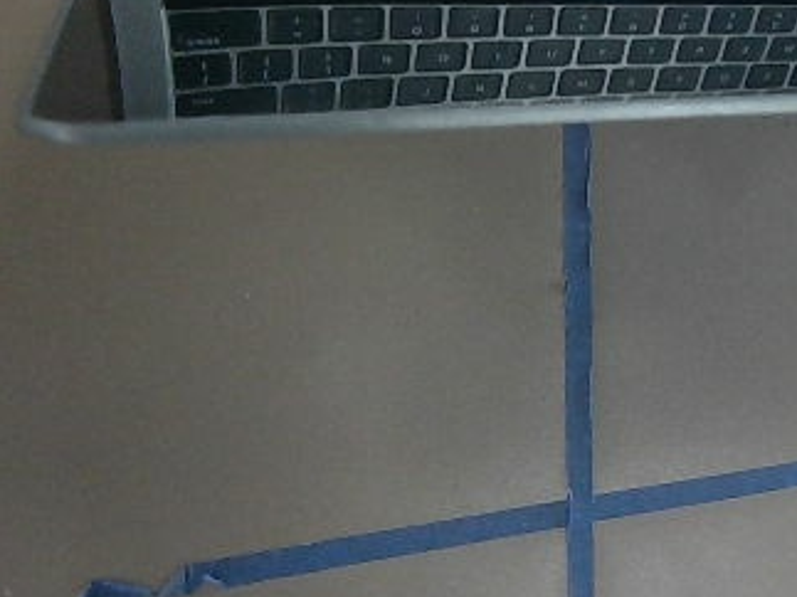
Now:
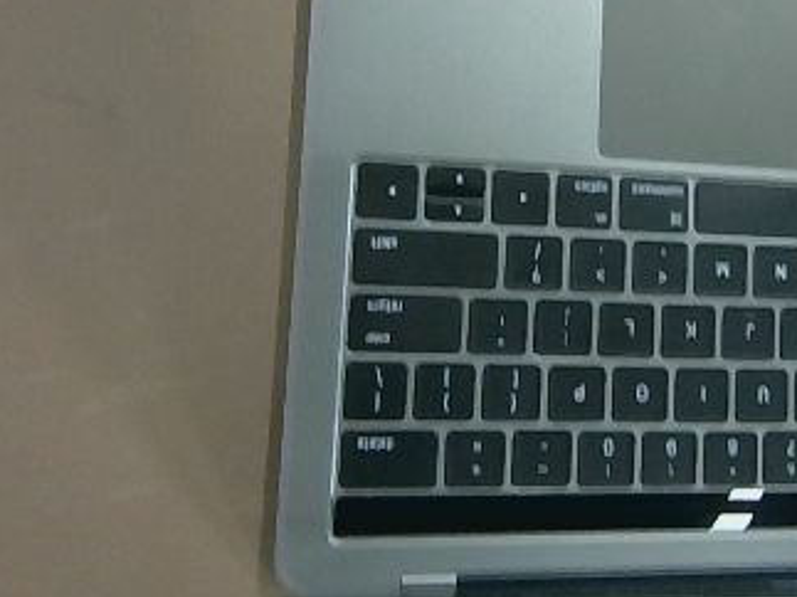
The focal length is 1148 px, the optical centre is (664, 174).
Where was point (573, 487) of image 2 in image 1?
out of view
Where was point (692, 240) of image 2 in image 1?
out of view
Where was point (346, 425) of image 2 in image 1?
out of view
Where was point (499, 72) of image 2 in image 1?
out of view
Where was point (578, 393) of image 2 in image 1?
out of view
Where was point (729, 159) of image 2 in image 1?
out of view
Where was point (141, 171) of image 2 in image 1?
out of view
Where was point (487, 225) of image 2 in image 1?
out of view
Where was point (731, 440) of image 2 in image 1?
out of view
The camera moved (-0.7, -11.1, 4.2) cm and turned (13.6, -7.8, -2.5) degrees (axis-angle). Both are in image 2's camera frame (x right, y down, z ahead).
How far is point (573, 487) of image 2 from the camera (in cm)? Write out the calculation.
Same point in image 1: out of view, so can't triangulate
Depth ≈ 33.3 cm
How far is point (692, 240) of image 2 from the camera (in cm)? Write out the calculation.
Same point in image 1: out of view, so can't triangulate
Depth ≈ 34.9 cm
